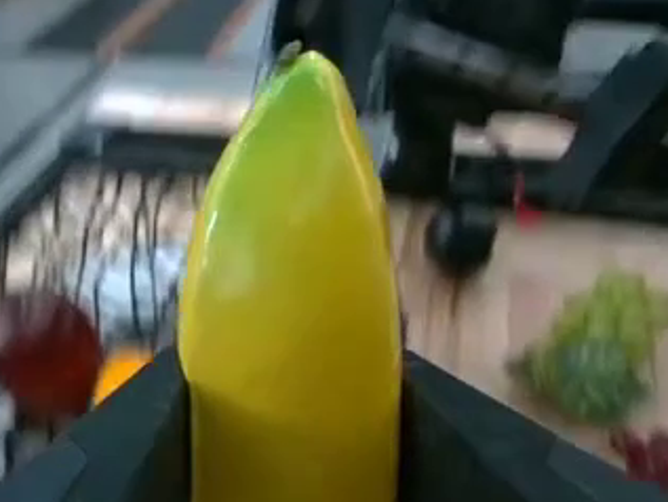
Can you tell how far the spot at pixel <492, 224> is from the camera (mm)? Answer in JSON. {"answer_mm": 545}
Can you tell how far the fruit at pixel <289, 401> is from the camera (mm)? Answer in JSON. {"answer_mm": 85}
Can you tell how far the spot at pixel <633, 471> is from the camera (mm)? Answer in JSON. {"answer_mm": 400}
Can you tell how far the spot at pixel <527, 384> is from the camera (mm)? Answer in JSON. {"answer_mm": 471}
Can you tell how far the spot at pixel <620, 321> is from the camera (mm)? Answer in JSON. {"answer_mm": 457}
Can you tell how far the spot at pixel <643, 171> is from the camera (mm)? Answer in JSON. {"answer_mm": 288}
